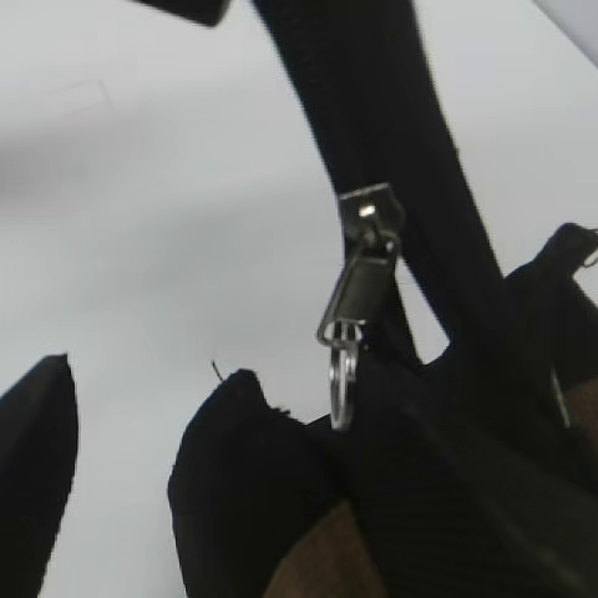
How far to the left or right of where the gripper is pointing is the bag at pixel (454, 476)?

Best guess: 0.03 m to the right.

